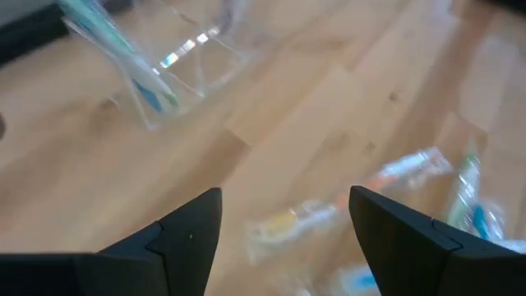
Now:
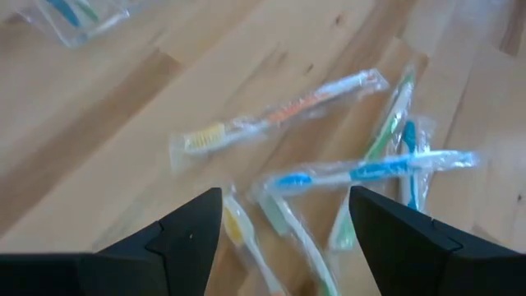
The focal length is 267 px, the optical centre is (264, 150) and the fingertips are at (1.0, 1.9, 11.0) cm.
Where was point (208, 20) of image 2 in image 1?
[271, 100]
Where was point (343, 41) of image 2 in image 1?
[400, 118]
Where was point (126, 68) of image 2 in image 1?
[201, 151]
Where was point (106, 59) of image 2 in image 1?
[183, 142]
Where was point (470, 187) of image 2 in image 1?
out of view
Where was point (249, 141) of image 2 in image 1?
[320, 228]
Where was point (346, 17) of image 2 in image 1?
[400, 94]
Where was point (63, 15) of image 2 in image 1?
[148, 101]
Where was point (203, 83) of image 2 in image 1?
[271, 165]
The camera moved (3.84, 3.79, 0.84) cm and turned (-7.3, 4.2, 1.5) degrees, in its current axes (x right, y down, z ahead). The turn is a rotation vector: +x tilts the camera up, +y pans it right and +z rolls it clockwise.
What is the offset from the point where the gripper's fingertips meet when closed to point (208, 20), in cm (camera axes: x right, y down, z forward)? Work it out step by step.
In image 1: (271, 100)
Lens distortion: small
Without the rotation = (271, 100) rotated by (7.3, -4.2, -1.5) degrees = (249, 64)
Disparity in y = 64 - 20 = 44 px
Pixels from centre = 64 - 150 = -86 px
Depth = (focal length * move down - pixels from centre * move ahead) / disparity = (267 * 3.79 - (-86) * 0.84) / 44 = (1011.93 - (-72.24)) / 44 = 1084.17 / 44 = 24.6 cm
Right of the camera ~ -5.2 cm
Down from the camera ~ -12.1 cm
Offset = (right, down, depth) - fingertips = (-5.2, -12.1, 24.6) - (1.0, 1.9, 11.0) = (-6.2, -14.0, 13.6) cm
Is that point where the fingertips would close? no
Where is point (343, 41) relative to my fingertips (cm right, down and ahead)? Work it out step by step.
In image 1: (400, 118)
Lens distortion: small
Without the rotation = (400, 118) rotated by (7.3, -4.2, -1.5) degrees = (378, 81)
Disparity in y = 81 - 41 = 40 px
Pixels from centre = 81 - 150 = -69 px
Depth = (focal length * move down - pixels from centre * move ahead) / disparity = (267 * 3.79 - (-69) * 0.84) / 40 = (1011.93 - (-57.96)) / 40 = 1069.89 / 40 = 26.7 cm
Right of the camera = (x - centre x) * depth / focal length = (343 - 264) * 26.7 / 267 = 7.9 cm
Down from the camera = (y - centre y) * depth / focal length = (41 - 150) * 26.7 / 267 = -10.9 cm
Offset = (right, down, depth) - fingertips = (7.9, -10.9, 26.7) - (1.0, 1.9, 11.0) = (6.9, -12.8, 15.7) cm
Is that point where the fingertips would close? no
